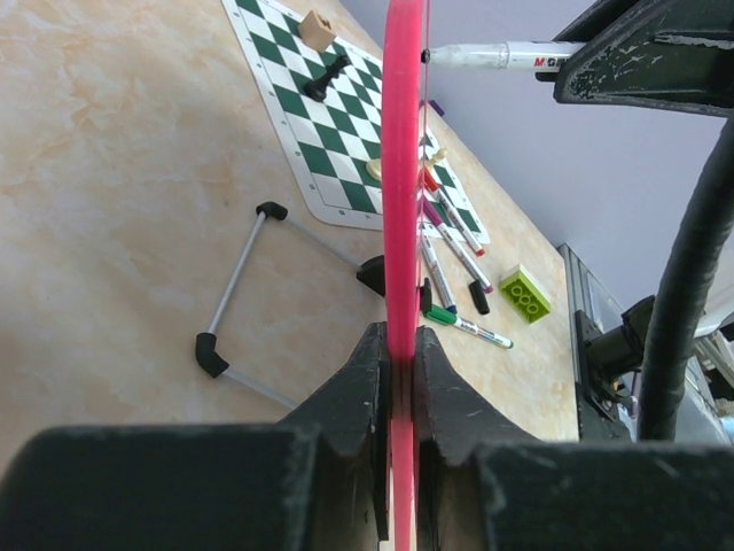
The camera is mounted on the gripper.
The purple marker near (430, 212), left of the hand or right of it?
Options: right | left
right
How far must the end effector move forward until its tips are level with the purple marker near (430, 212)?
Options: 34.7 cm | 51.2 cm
34.7 cm
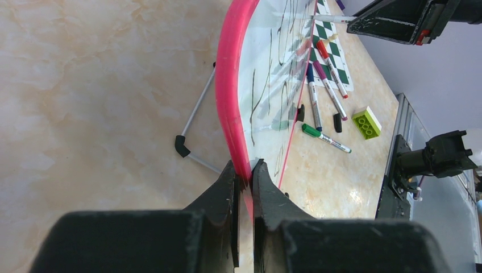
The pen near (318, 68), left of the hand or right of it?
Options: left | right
right
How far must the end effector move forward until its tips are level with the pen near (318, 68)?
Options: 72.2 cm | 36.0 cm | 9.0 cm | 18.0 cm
36.0 cm
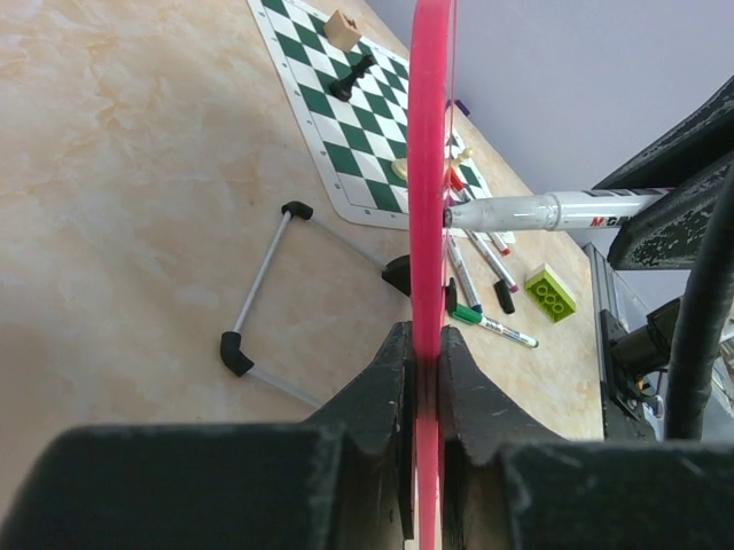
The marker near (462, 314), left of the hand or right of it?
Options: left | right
right
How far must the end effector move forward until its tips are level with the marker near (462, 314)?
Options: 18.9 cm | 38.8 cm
18.9 cm
